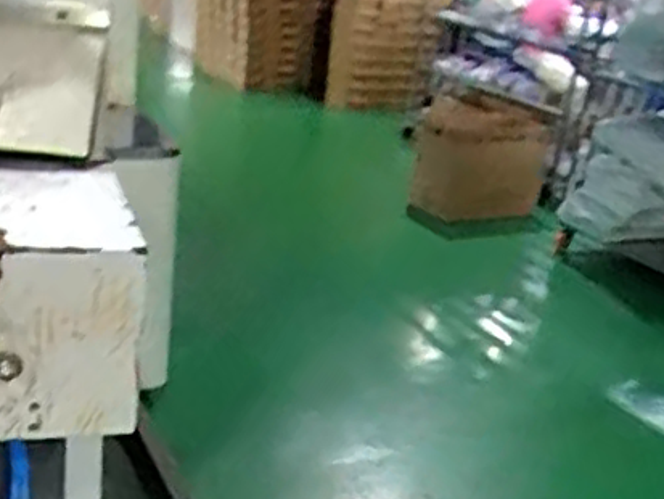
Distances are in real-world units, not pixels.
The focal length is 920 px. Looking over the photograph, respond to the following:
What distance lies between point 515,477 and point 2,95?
5.677 feet

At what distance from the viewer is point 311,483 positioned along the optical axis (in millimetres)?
2262

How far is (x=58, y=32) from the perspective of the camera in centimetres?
101.6

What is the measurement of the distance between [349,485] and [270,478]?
0.703 feet

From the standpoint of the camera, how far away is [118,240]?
93.5 cm

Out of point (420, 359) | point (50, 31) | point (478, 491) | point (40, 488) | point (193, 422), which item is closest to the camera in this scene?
point (50, 31)

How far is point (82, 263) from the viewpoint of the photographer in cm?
86.0

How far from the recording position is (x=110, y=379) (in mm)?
909

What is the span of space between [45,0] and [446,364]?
6.744 ft

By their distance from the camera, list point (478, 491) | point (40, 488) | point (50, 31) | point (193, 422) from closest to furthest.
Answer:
point (50, 31), point (40, 488), point (478, 491), point (193, 422)

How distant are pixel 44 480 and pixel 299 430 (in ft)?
4.473

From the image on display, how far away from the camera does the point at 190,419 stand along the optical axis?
8.702 ft

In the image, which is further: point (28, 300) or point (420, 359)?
point (420, 359)

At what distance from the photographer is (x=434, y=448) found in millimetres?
2442

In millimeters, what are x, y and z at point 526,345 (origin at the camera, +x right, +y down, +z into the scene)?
(606, 299, 2900)

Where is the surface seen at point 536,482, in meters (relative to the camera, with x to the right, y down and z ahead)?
(0.513, 0.585, 2.339)

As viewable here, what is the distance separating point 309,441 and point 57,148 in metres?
1.576

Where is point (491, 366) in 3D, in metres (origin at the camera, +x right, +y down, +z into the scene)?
(0.488, 0.358, 2.852)

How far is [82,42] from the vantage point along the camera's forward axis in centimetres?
101.4

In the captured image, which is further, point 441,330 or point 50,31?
point 441,330

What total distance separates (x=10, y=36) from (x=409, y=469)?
1.612 metres

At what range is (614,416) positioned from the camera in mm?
2659

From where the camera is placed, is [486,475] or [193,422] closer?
[486,475]
